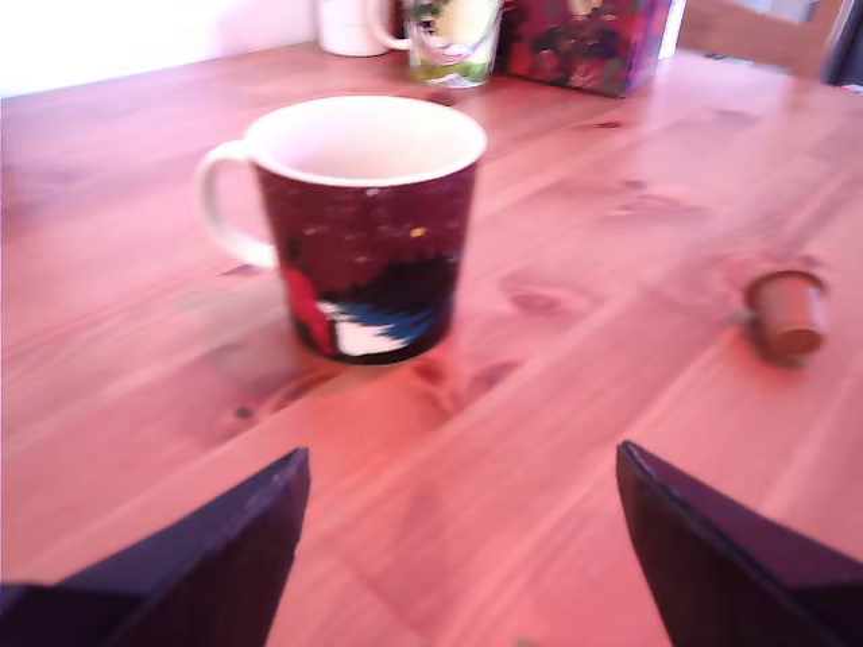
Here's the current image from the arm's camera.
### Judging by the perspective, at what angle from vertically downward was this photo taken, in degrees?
53

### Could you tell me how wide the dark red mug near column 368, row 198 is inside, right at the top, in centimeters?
7.7

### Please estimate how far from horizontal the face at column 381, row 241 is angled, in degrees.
83

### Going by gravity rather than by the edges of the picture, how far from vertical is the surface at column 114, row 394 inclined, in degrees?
90

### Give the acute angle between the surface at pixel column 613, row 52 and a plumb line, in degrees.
2

